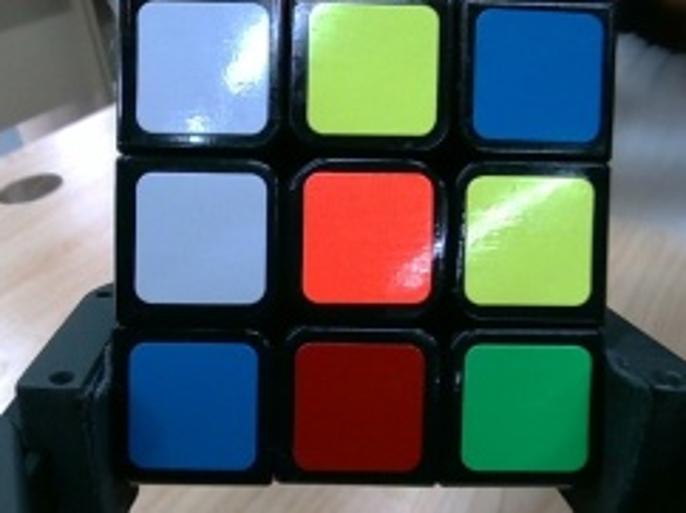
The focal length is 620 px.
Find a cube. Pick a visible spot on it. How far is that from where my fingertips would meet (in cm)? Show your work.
Where the fingertips would meet: at (323, 322), depth ≈ 11.2 cm
Cube: at (361, 242), depth ≈ 7.3 cm
Ahead = object depth - fingertip depth = 7.3 - 11.2 = -3.9 cm
Right of the fingertips ≈ 0.1 cm
Down from the fingertips ≈ -1.0 cm
Total distance = √(ahead² + right² + down²) = √((-3.9)² + 0.1² + (-1.0)²) = 4.0 cm
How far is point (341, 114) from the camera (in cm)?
7.2
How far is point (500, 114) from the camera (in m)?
0.071
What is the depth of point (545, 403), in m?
0.074
